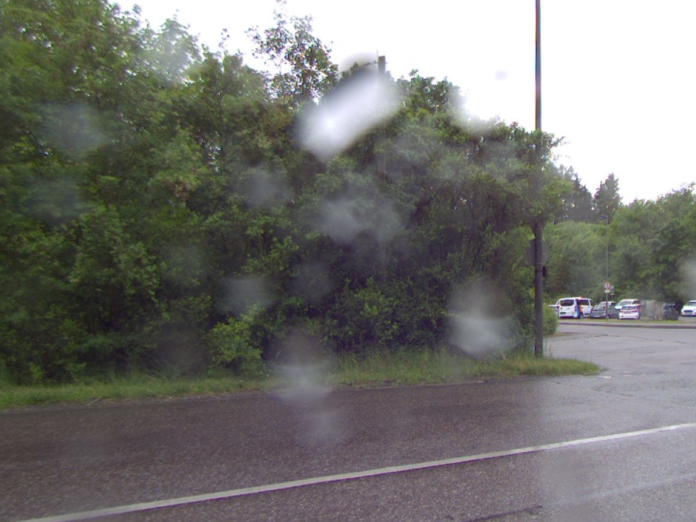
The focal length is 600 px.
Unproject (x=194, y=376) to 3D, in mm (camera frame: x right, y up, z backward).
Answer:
(-2379, -1749, -9585)

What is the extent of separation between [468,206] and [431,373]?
11.7 feet

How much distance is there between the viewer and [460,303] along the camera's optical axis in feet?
42.3

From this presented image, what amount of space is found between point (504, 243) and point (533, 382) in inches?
123

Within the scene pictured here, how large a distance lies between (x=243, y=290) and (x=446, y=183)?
4.83 meters

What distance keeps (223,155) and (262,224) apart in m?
1.32

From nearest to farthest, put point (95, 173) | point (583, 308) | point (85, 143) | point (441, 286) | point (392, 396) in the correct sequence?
point (95, 173) → point (85, 143) → point (392, 396) → point (441, 286) → point (583, 308)

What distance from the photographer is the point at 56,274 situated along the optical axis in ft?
31.5

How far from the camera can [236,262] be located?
1114 cm

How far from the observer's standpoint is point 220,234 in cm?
1200

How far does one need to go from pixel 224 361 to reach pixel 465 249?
5.55m

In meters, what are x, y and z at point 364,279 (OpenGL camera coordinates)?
(0.32, -0.33, -11.08)

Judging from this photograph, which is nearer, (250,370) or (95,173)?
(95,173)

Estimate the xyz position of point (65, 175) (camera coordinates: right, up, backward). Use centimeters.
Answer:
(-422, 122, -968)

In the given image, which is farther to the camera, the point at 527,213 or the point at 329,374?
the point at 527,213

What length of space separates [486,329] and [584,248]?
6548 centimetres

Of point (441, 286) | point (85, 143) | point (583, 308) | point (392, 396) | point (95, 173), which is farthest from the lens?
point (583, 308)

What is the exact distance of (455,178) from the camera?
37.0 feet

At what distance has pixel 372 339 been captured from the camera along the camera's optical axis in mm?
11586

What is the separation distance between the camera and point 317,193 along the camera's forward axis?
34.4 ft

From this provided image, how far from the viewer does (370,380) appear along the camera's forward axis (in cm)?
967

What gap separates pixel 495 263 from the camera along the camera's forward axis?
12674 millimetres

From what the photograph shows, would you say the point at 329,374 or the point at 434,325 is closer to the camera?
the point at 329,374
